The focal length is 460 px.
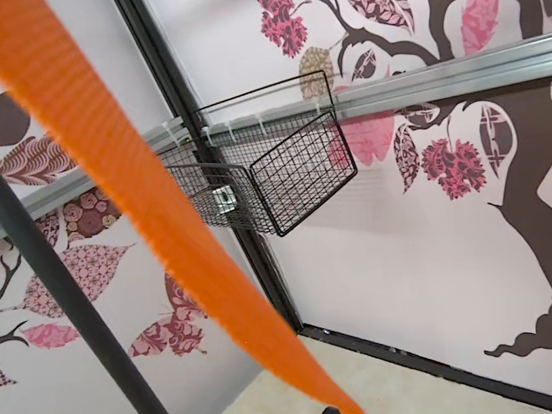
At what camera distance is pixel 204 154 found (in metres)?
0.88

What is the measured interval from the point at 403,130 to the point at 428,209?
0.11 meters

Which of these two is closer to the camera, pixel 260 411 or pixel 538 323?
pixel 538 323

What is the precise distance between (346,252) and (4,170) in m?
0.51

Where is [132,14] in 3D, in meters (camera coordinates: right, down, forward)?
(-0.222, -0.291, 0.829)

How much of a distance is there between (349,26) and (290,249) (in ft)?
1.45

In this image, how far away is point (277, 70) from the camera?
0.68m

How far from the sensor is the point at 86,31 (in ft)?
2.66

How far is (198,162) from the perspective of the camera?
0.86 m

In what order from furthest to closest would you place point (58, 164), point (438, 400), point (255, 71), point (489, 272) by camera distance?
point (58, 164) > point (255, 71) > point (438, 400) > point (489, 272)

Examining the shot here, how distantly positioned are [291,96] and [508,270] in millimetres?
378

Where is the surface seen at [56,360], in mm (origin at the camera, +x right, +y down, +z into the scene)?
(-326, 224, 773)

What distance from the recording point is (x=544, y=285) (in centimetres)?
50.9

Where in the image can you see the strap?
(124, 160)

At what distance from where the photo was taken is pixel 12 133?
0.75m

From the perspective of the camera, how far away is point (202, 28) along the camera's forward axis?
2.481ft

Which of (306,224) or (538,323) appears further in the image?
(306,224)

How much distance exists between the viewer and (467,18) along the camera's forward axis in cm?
44.1
